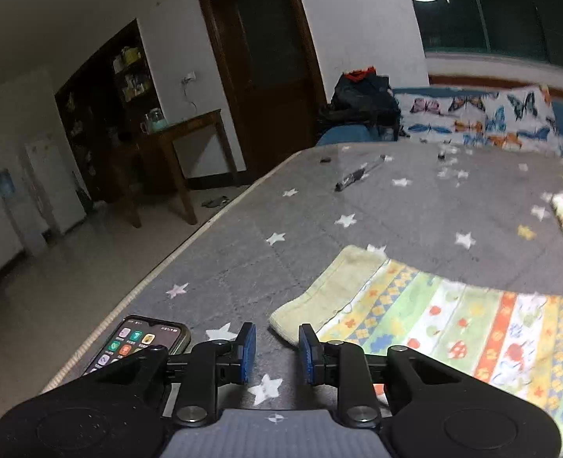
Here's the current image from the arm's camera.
Tell me if the spot at (117, 252) is nearer to the camera than 11 ft. Yes or no?
Yes
From the camera, how far is the spot at (413, 55)? Reply in plain English.
The distance from the camera to the spot at (413, 55) is 5.2 ft.
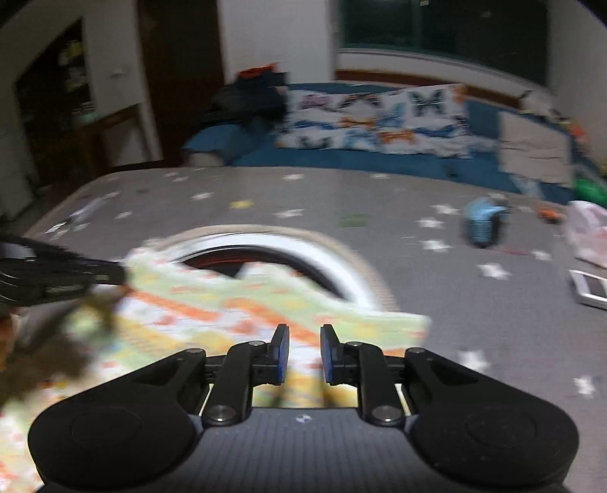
Tell me if the spot at (236, 195) is nearer to the camera than 2.4 ft. Yes or no?
Yes
From the camera, how far is the spot at (135, 101)? Reply in plain English.
The distance from the camera to the spot at (135, 101) is 6.5 ft.
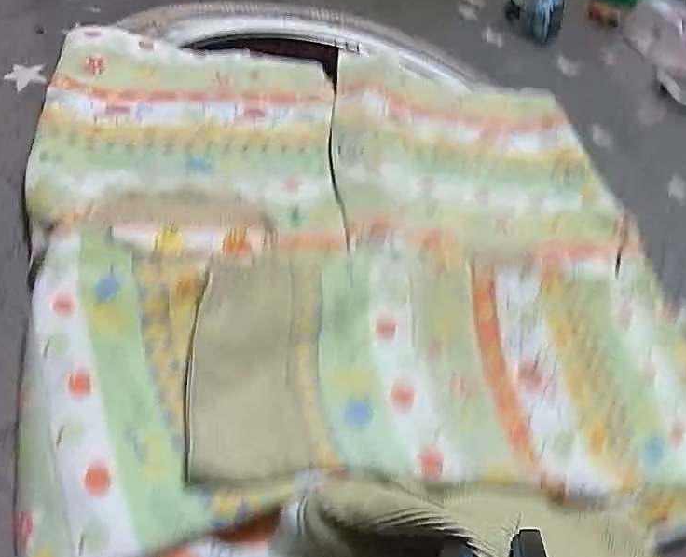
Tell me if the spot at (112, 181) is nearer to the camera than 0.69 ft. Yes or no?
No
From the camera, how far is the spot at (415, 442)? Reply in plain English.
The distance from the camera to the spot at (415, 442) is 0.7 ft.
